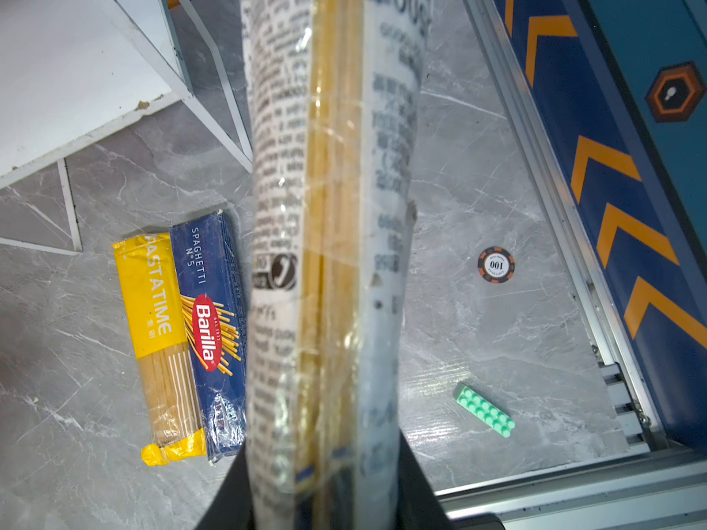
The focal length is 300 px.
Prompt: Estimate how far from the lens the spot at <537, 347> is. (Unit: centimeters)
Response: 35 centimeters

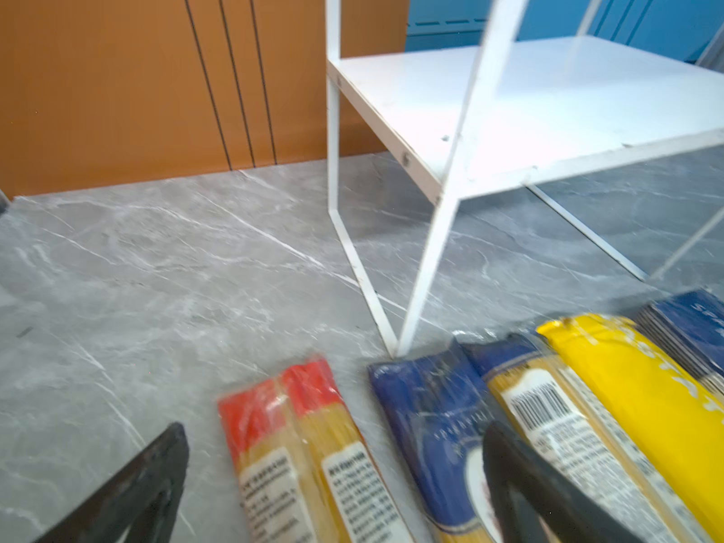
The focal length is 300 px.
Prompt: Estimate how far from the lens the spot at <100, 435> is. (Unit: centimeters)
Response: 21 centimeters

